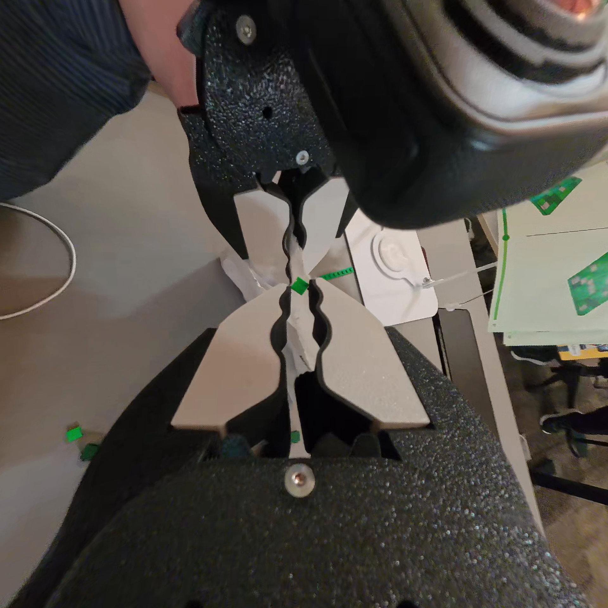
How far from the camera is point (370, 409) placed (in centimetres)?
6.7

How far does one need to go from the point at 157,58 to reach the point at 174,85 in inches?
0.42

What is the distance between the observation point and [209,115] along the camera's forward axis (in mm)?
85

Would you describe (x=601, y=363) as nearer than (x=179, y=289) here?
No

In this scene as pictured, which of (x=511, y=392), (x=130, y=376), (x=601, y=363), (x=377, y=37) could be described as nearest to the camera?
(x=377, y=37)

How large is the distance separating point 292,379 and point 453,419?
0.809 ft

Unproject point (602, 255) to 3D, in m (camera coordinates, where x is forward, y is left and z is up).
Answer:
(0.202, -0.237, 0.038)

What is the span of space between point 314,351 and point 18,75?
245 mm

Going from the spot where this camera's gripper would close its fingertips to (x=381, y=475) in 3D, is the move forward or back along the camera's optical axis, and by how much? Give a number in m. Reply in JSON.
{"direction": "back", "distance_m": 0.094}

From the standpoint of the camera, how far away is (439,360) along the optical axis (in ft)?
1.387

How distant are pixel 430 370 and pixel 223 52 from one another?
0.370 ft

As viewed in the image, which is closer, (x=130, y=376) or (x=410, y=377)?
(x=410, y=377)

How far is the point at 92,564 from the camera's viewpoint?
0.131ft

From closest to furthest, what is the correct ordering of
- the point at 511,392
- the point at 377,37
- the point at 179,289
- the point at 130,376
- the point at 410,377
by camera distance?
the point at 377,37 → the point at 410,377 → the point at 130,376 → the point at 179,289 → the point at 511,392

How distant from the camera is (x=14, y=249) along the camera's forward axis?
214 mm

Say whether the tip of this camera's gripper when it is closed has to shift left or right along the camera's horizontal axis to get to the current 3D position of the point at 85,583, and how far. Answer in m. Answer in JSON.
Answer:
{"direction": "left", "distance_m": 0.031}

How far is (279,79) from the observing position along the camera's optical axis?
0.085 m

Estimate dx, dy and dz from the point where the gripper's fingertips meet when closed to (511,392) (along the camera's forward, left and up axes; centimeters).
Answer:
(159.0, -141.0, -61.1)

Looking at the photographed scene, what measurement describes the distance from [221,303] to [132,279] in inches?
3.38

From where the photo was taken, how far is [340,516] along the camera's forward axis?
4.5cm

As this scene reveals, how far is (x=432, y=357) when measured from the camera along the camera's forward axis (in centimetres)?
41.7

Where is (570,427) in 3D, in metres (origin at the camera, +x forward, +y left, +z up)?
(1.702, -1.776, -0.825)

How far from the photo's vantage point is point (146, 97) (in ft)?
0.991

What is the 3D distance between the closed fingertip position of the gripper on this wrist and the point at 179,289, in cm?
17.7

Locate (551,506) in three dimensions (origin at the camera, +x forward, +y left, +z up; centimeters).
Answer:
(161.4, -156.6, -128.4)

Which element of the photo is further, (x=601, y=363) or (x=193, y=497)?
(x=601, y=363)

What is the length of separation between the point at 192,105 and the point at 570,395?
282.9 centimetres
